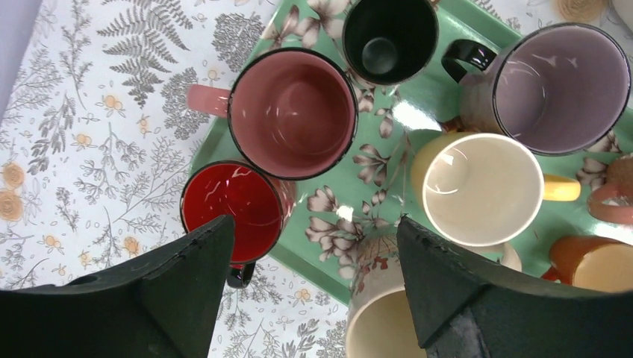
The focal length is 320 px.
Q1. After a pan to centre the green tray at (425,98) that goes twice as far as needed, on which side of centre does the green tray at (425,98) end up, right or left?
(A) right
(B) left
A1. (B)

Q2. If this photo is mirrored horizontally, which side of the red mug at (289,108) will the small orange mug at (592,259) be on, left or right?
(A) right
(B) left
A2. (B)

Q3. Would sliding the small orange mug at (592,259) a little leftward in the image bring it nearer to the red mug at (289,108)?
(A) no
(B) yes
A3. (B)

